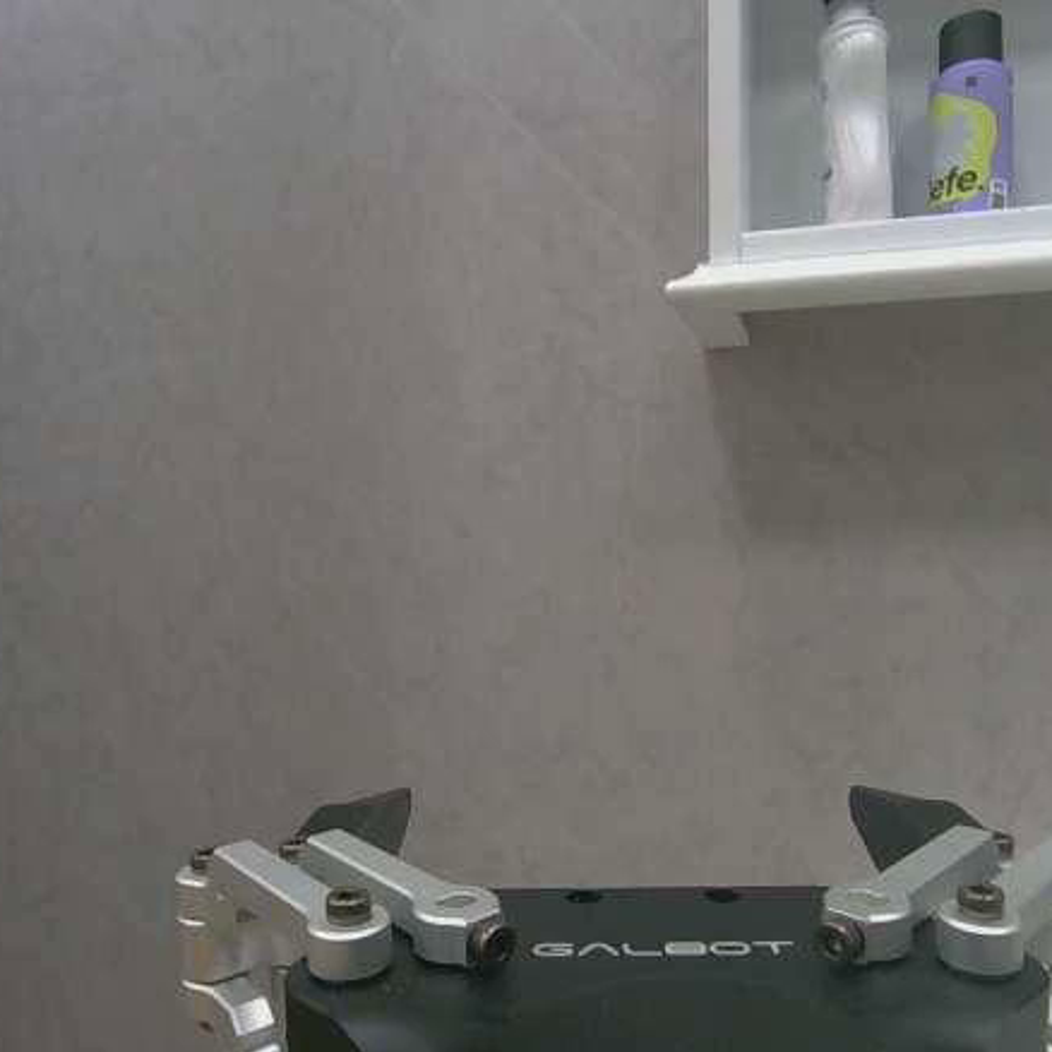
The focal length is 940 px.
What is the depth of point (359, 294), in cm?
69.1
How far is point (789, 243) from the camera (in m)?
0.51
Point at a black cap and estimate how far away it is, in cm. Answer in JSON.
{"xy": [971, 37], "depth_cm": 51.2}
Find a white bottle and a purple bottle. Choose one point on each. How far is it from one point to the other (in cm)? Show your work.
White bottle: pixel (853, 46), depth ~ 51.9 cm
Purple bottle: pixel (971, 174), depth ~ 51.1 cm
Offset in the image plane ~ 9.7 cm
Depth offset = 51.9 - 51.1 = 0.8 cm
Straight-line distance = sqrt(offset in the image plane**2 + depth offset**2) = sqrt(9.7**2 + 0.8**2) = 9.7 cm
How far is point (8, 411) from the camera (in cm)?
78.5
